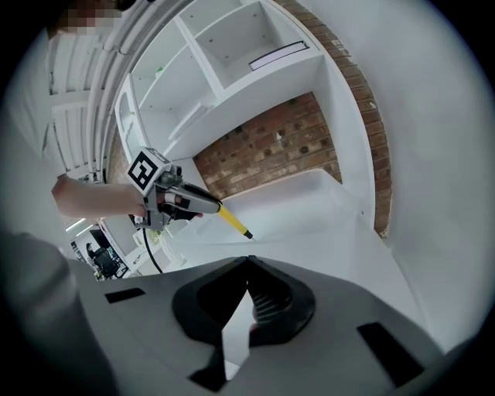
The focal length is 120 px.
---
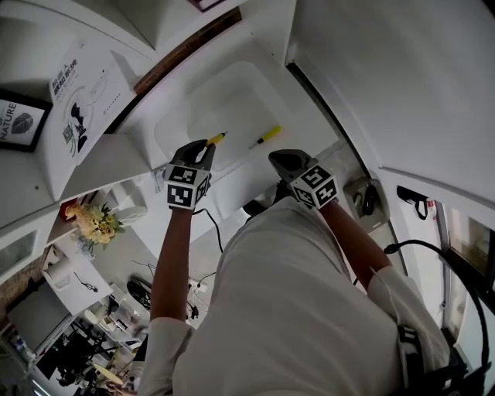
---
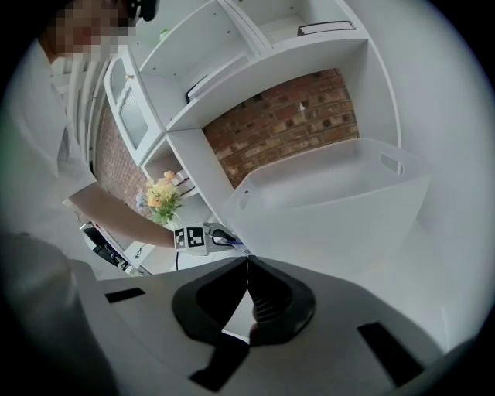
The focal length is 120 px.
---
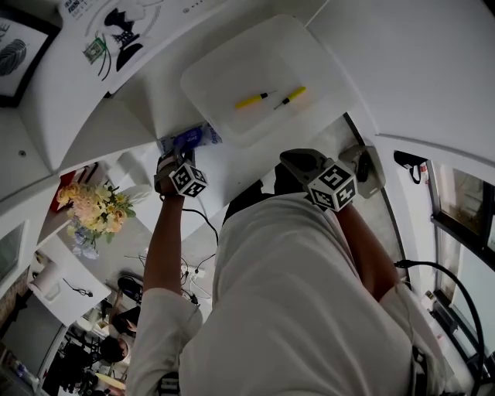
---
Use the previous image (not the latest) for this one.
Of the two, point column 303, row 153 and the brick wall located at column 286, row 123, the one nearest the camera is point column 303, row 153.
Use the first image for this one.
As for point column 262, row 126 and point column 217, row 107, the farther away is point column 262, row 126.
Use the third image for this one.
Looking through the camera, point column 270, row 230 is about 6.8 in away.
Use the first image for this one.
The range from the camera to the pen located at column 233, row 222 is 9.7 in.
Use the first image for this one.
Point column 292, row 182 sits 13.0 in from the camera.
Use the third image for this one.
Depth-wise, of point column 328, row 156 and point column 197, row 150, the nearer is point column 328, row 156.
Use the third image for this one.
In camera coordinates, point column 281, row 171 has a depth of 14.4 in.
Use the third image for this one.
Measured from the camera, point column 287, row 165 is 13.7 in away.
